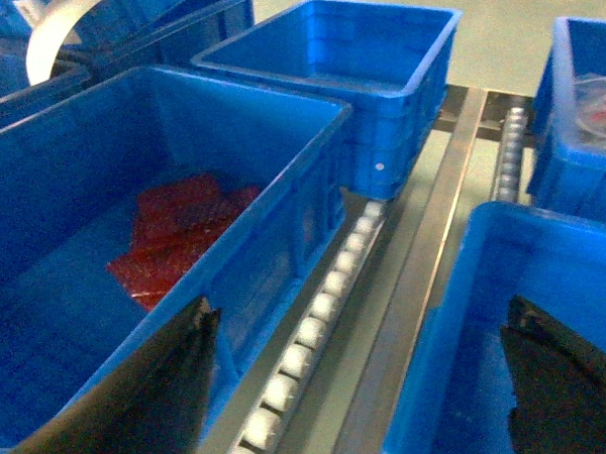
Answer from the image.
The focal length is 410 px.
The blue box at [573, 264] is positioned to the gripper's right.
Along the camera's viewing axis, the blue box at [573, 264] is 33.5 centimeters out.
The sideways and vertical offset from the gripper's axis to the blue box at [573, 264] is 19.9 centimeters to the right and 13.2 centimeters down.
